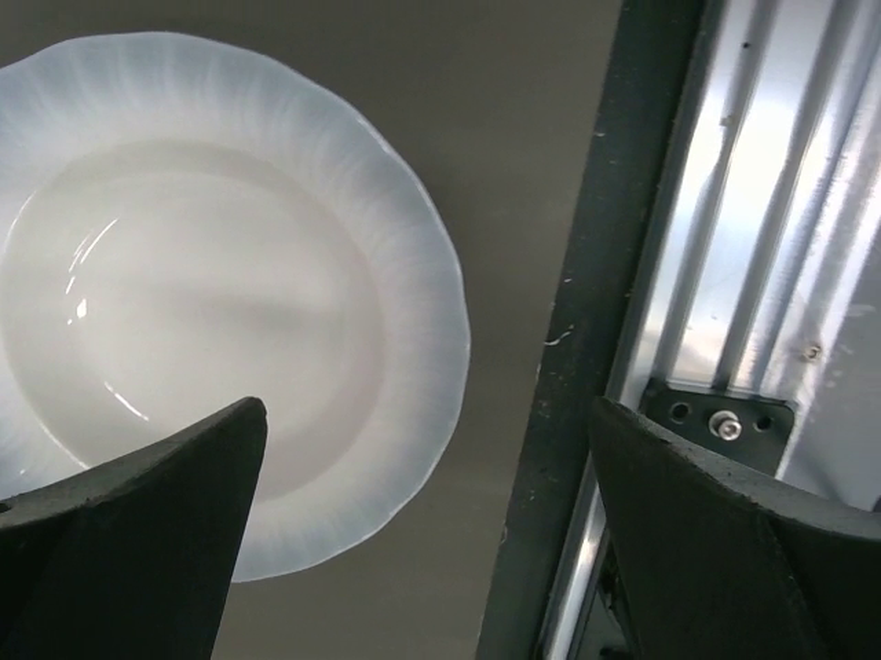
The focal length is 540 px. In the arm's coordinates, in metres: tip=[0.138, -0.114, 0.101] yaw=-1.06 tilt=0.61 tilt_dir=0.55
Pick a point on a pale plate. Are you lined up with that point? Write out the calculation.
Pale plate: at (208, 315)
Spot straight below the gripper: (432, 348)
Gap right in the image ~ -0.095 m
Gap up in the image ~ 0.006 m
Image right, in the arm's axes = (cos(yaw), sin(yaw)) = (cos(-1.06), sin(-1.06)) = (0.489, -0.872)
Image up, in the arm's axes = (-sin(yaw), cos(yaw)) = (0.872, 0.489)
Move = gap right * image right + gap up * image up = -0.095 * (0.489, -0.872) + 0.006 * (0.872, 0.489) = (-0.041, 0.086) m
Target = tip + move = (0.138, -0.114) + (-0.041, 0.086) = (0.097, -0.028) m
Distance to move = sqrt((-0.041)**2 + 0.086**2) = 0.095 m
Lined up (within 0.02 m)? 0.095 >= 0.02, so no
